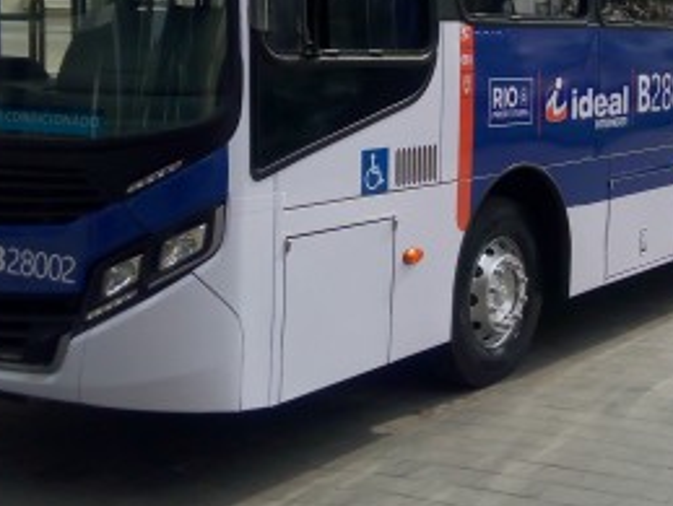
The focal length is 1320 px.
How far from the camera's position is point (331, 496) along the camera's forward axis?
5.83 meters

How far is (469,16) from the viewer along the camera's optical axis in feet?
22.1

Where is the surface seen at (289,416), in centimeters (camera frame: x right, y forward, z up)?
(-23, 710, -84)

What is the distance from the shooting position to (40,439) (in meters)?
6.74

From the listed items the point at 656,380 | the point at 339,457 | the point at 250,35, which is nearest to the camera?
the point at 250,35

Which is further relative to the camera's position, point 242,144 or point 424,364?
point 424,364

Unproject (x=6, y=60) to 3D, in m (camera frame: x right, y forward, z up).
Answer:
(-1.35, 5.63, 0.80)

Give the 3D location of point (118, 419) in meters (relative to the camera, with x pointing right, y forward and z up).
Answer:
(-1.09, 7.05, -0.83)

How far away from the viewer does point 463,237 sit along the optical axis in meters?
6.88

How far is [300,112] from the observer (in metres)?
5.61

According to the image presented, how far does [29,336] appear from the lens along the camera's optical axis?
5631 mm

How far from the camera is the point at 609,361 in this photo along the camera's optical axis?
315 inches

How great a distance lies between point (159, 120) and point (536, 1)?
9.37ft

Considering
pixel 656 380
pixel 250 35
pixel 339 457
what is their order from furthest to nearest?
pixel 656 380 > pixel 339 457 > pixel 250 35

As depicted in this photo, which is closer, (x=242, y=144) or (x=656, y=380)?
(x=242, y=144)

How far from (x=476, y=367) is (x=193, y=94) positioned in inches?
106

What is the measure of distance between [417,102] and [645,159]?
109 inches

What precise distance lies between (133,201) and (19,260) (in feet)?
1.89

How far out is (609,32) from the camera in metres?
8.07

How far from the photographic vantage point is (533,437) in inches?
257

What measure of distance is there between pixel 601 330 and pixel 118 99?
4528mm

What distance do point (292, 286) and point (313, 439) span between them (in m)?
1.25
